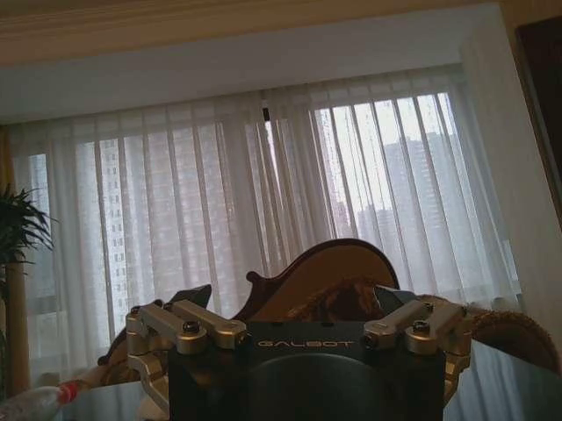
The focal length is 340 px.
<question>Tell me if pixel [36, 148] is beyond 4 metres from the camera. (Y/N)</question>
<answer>N</answer>
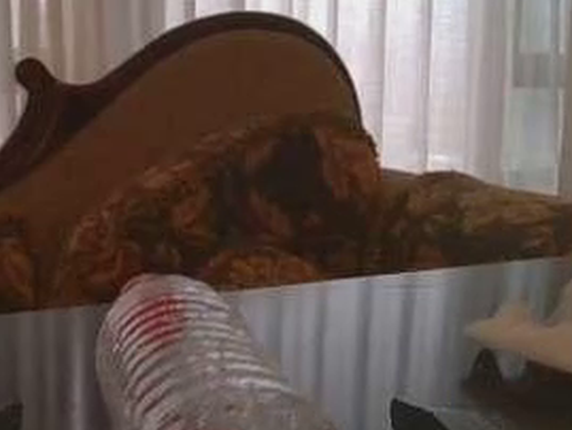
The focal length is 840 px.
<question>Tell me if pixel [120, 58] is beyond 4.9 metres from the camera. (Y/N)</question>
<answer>N</answer>
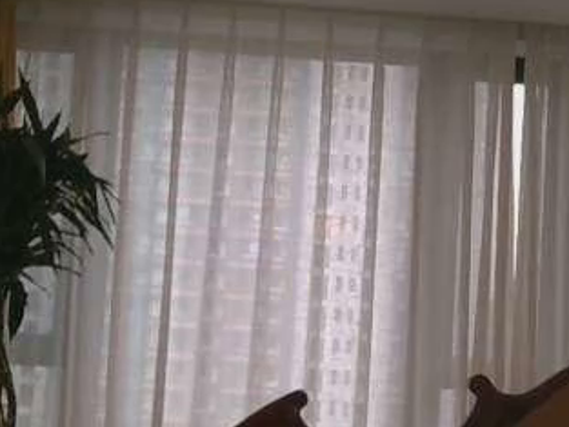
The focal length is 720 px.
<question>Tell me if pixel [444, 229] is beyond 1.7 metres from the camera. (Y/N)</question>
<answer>Y</answer>
